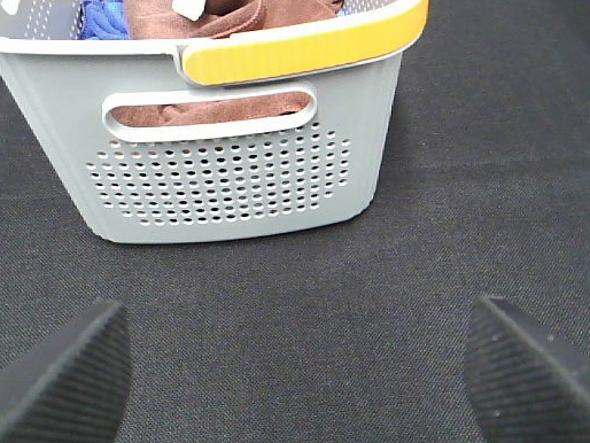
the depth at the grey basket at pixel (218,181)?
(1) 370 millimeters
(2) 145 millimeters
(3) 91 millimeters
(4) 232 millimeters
(1)
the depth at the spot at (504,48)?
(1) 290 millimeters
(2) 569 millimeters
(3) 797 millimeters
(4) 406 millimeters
(2)
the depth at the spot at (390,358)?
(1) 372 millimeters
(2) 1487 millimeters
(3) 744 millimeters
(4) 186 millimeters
(1)
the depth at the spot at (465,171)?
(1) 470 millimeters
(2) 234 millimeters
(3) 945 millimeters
(1)
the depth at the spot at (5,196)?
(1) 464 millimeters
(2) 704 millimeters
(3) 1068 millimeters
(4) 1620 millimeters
(1)
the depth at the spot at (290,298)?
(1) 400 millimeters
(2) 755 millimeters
(1)
